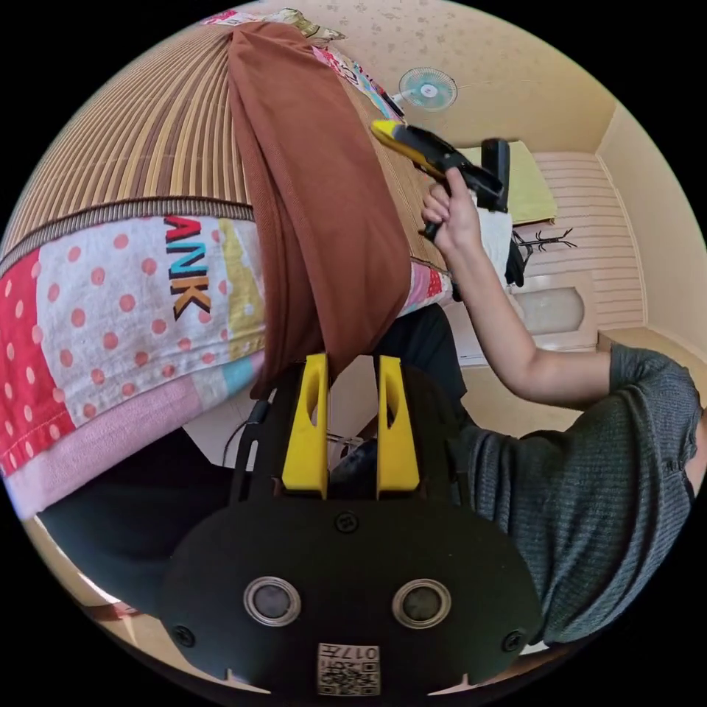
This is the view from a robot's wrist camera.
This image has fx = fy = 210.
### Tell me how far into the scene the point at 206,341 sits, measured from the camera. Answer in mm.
134 millimeters

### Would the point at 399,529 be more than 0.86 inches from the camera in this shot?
Yes

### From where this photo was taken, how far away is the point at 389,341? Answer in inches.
24.0 inches

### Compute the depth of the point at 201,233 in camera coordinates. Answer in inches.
4.1 inches

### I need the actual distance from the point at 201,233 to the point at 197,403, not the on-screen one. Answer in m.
0.134 meters

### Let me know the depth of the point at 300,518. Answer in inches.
1.8 inches

